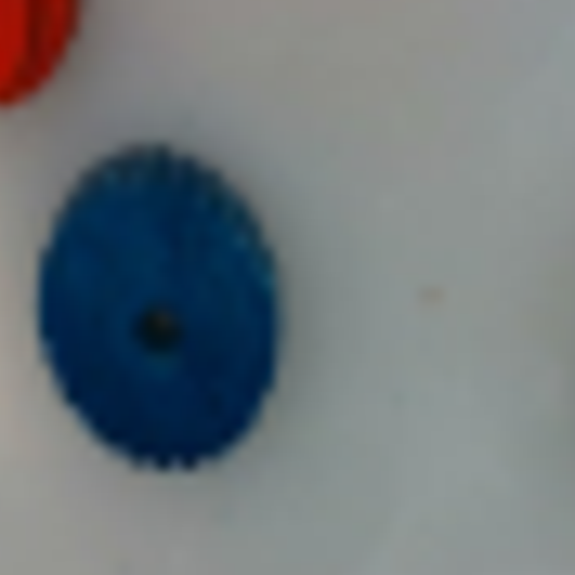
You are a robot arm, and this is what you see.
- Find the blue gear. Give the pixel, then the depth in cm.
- column 150, row 307, 32.0 cm
